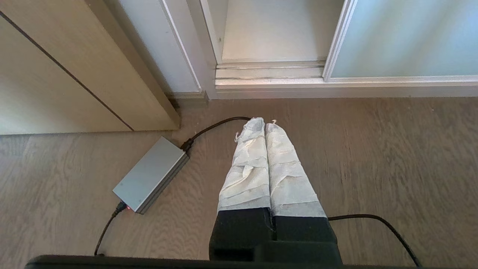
14 centimetres of clearance, enough for the grey power brick? yes
For my depth test, please say which of the grey power brick and the wood-coloured panel is the farther object. Answer in a sentence. My answer is the grey power brick.
Estimate the physical length of the grey power brick from the picture. (Unit: cm) Tell me briefly. Around 20.7 centimetres long.
